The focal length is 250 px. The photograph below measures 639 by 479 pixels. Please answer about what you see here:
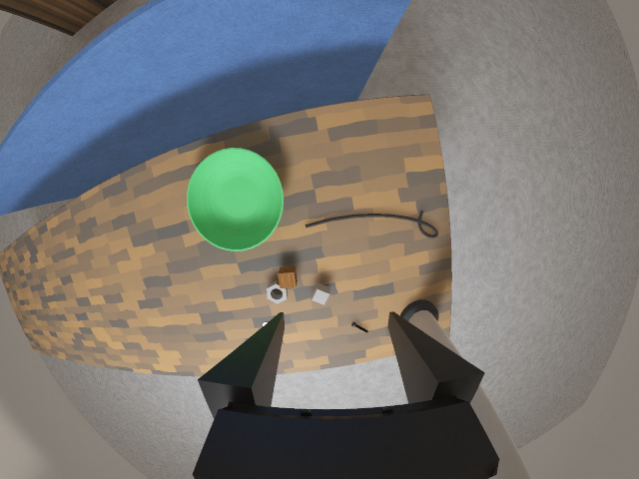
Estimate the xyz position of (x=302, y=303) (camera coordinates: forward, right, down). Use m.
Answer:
(0.508, -0.036, 0.133)

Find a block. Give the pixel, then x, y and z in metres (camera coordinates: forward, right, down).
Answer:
(288,277), at (0.460, -0.058, 0.071)

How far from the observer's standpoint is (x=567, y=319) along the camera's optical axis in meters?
1.523

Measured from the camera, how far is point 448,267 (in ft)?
1.601

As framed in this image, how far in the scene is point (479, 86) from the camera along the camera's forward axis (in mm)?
1086

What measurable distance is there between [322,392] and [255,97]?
72.81 inches

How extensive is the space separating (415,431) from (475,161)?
151.3 centimetres

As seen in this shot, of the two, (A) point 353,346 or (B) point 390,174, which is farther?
(A) point 353,346

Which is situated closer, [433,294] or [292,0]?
[292,0]

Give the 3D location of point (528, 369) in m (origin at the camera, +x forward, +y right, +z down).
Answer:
(1.657, 2.076, 1.293)

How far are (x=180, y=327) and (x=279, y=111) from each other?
3.178ft

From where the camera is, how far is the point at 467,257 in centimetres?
135.1

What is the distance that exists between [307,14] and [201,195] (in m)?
0.415

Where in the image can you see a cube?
[320, 293]

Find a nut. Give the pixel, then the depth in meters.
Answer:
(274, 295), 0.493 meters

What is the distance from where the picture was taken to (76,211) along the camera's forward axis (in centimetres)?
45.4

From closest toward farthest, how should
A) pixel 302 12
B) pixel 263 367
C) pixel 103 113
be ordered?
pixel 263 367 → pixel 302 12 → pixel 103 113

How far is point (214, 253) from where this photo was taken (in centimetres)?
48.1

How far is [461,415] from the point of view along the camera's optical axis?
0.073 m

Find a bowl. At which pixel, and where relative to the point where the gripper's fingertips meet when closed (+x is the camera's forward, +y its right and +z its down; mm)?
(235, 200), offset (266, -171, -135)

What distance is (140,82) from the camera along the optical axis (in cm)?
40.9
